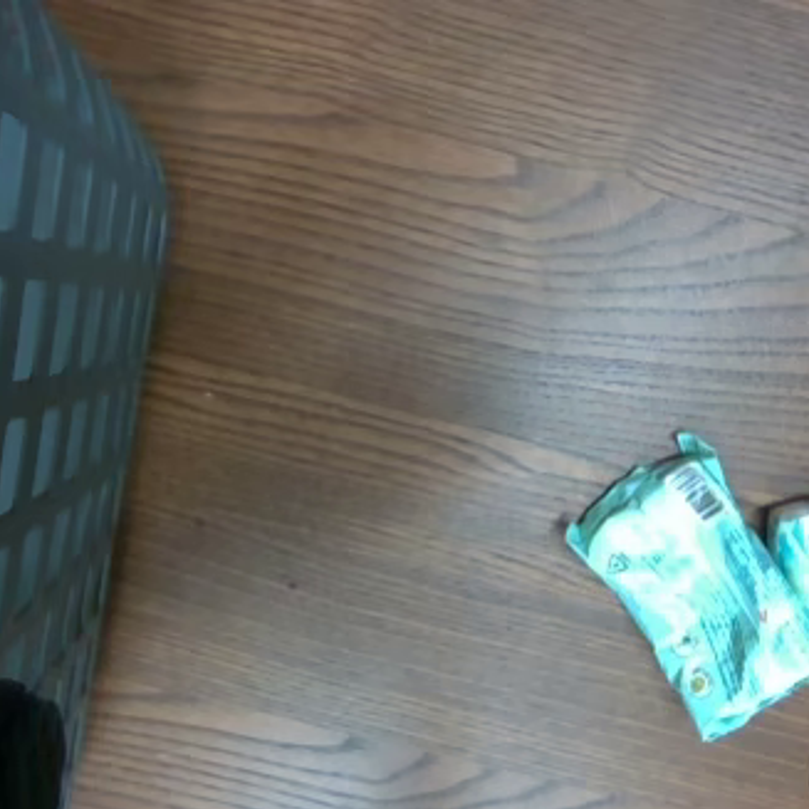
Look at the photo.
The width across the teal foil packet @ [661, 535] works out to 6.6 centimetres.
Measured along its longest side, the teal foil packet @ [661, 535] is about 11.7 centimetres.
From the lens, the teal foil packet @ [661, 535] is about 35.7 centimetres away.
